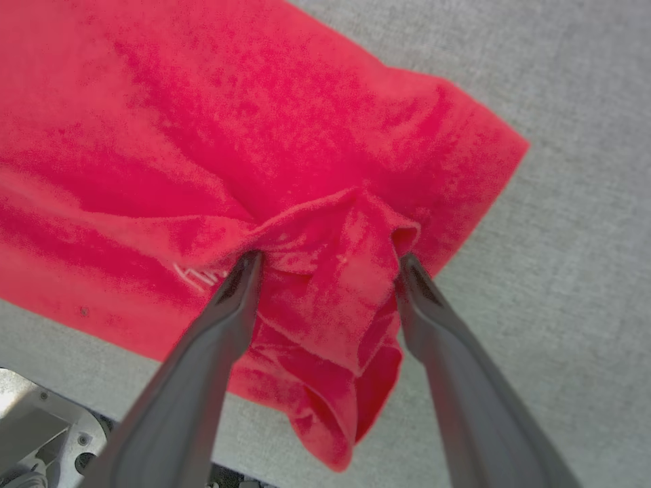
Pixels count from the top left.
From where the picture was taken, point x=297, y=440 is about 0.127m away.
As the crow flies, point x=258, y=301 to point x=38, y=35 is 0.118m.
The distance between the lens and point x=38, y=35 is 0.107m.
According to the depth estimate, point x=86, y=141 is 0.110m from the camera.
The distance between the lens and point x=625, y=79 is 0.110m.
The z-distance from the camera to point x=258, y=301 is 0.105m.
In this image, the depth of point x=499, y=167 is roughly 0.099m.
